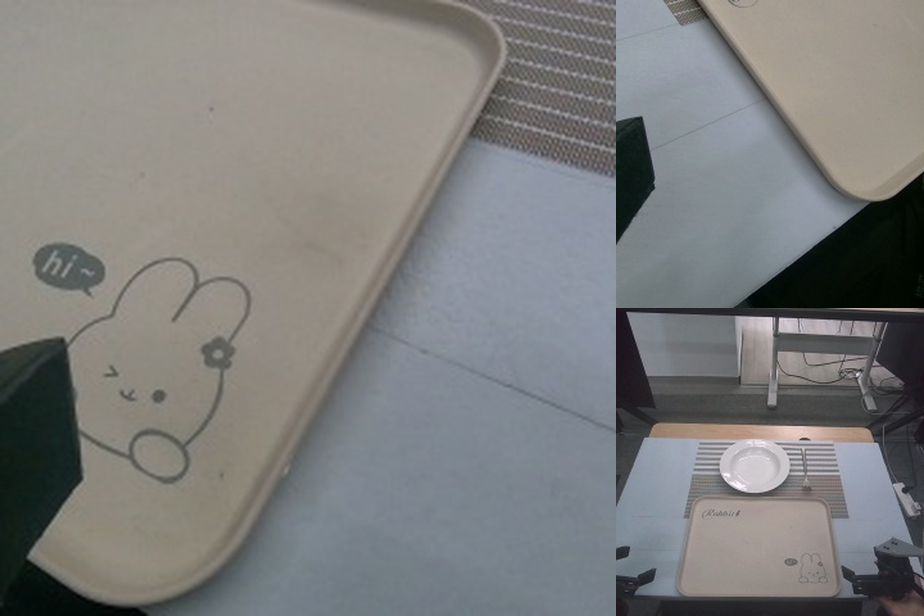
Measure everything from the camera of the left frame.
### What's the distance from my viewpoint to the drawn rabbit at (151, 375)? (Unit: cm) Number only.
19.6

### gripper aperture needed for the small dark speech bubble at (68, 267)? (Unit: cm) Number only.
1.8

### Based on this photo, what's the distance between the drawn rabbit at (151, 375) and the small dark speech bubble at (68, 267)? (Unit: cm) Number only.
6.0

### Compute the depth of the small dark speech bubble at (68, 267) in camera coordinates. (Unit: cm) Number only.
22.1

